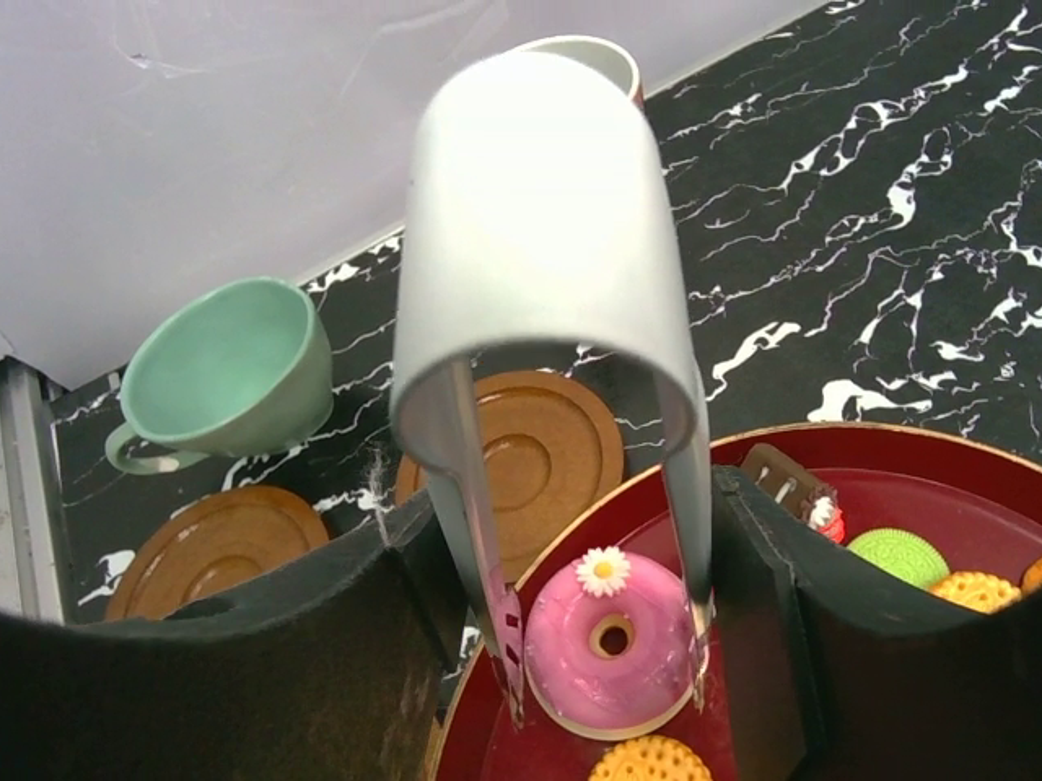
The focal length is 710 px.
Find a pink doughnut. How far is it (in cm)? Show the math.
Position in the image: (609, 674)
Opposite edges: (608, 549), (608, 739)
Size in the image = 739 − 549 = 190 px
True size ≈ 6.7 cm
Distance from the camera = focal length × true size / size in the image = 710 × 6.7 / 190 = 25.0 cm
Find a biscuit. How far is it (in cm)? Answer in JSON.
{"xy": [984, 593], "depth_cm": 25.8}
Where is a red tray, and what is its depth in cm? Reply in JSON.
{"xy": [930, 484], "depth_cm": 30.1}
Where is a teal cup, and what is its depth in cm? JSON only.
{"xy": [202, 383], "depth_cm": 35.5}
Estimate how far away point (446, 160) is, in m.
0.089
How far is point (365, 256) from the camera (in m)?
0.434
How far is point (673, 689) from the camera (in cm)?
26.8
